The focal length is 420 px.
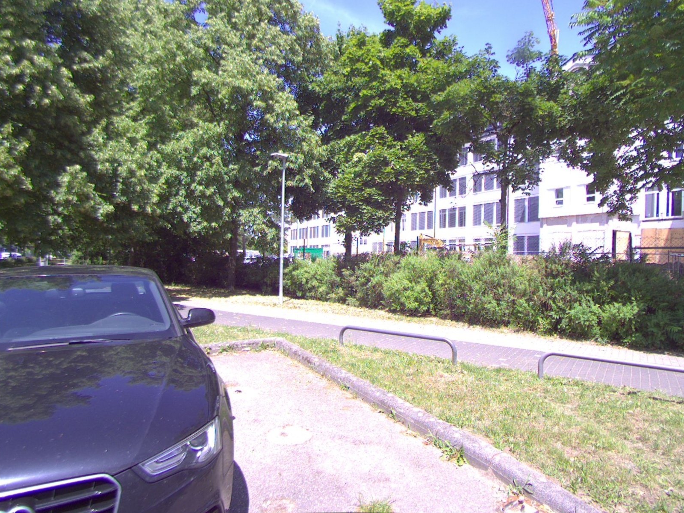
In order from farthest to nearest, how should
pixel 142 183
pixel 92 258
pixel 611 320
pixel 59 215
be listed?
pixel 92 258 > pixel 142 183 > pixel 59 215 > pixel 611 320

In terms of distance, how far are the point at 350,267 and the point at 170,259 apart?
46.2 feet

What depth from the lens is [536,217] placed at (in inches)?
1836

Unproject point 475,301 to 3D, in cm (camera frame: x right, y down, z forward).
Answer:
(314, 102, 981)

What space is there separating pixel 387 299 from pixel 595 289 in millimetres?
5489

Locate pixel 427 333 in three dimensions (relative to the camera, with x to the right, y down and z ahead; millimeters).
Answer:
(1706, 1465, 8301)

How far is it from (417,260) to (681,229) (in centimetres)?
3516

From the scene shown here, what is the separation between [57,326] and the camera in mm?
4261

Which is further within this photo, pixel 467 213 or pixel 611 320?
pixel 467 213

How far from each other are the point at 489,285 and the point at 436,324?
152 cm

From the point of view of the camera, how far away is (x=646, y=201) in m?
39.7

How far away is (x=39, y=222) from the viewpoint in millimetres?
9732

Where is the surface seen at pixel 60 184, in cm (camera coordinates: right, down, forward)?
(-597, -146, 913)

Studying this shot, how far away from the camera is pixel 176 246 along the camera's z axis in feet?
78.2

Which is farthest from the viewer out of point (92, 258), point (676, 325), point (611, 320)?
point (92, 258)

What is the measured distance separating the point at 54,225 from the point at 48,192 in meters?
1.10

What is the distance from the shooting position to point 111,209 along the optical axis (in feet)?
36.8

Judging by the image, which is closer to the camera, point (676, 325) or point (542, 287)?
point (676, 325)

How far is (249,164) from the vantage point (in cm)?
1522

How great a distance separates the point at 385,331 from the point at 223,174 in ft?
28.2

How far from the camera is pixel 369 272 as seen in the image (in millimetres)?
12486

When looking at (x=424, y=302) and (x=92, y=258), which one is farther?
(x=92, y=258)

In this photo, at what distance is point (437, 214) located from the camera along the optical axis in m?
61.3
